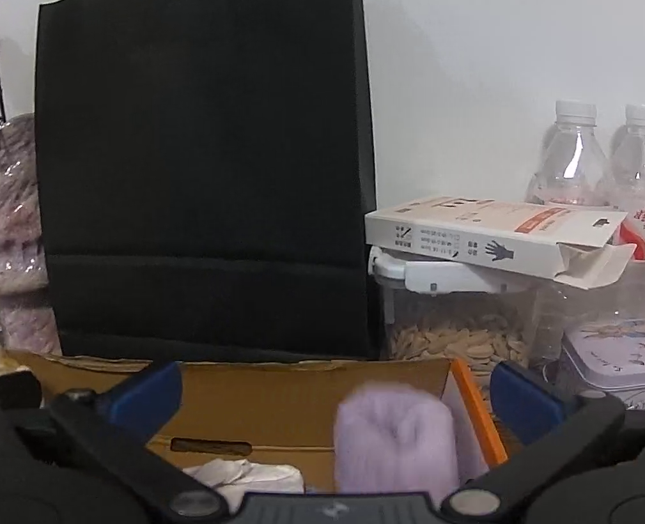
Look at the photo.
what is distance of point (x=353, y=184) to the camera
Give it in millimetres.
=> 262mm
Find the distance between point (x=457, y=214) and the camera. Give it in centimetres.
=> 29.2cm
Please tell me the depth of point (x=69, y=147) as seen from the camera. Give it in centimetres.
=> 30.4cm
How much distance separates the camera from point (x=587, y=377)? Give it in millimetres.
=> 263mm
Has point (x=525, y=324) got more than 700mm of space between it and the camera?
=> no
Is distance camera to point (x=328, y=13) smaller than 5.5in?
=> no
